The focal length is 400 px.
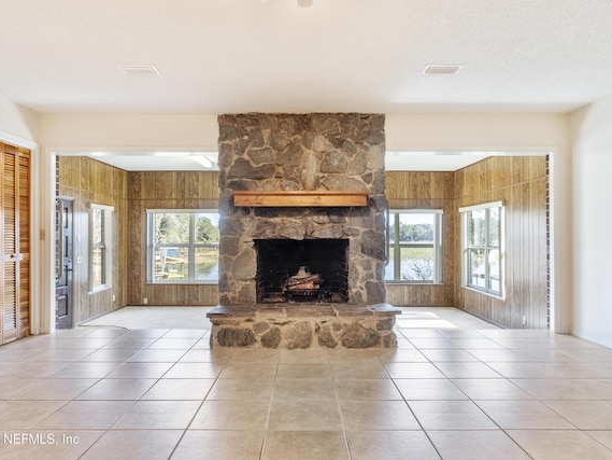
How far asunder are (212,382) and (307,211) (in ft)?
6.88

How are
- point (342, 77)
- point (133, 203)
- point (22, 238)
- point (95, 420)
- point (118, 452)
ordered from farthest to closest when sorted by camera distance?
1. point (133, 203)
2. point (22, 238)
3. point (342, 77)
4. point (95, 420)
5. point (118, 452)

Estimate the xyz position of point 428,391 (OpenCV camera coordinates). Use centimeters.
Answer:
(87, 114, 281)

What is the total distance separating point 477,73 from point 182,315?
224 inches

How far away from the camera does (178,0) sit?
2.35m

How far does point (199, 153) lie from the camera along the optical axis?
4.59 metres

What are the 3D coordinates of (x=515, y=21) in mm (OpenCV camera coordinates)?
(1355, -1347, 2564)

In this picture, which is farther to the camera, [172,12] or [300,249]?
[300,249]

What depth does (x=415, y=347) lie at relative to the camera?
3975 mm

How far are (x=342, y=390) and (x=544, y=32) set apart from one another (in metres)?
2.83

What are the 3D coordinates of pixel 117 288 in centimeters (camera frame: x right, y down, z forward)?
(-353, 109, 742)

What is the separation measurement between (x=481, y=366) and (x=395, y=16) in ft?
9.17

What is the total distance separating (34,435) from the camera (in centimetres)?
217

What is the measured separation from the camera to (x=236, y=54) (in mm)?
3039

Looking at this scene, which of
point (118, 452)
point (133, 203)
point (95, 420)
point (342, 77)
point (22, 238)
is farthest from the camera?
point (133, 203)

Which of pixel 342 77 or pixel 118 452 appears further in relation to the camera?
pixel 342 77

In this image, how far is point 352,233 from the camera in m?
4.44

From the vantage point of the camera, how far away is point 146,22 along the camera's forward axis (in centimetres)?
258

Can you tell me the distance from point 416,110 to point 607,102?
181cm

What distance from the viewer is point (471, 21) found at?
257 cm

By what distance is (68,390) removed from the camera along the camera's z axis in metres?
2.81

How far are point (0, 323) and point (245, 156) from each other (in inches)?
118

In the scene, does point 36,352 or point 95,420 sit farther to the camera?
point 36,352
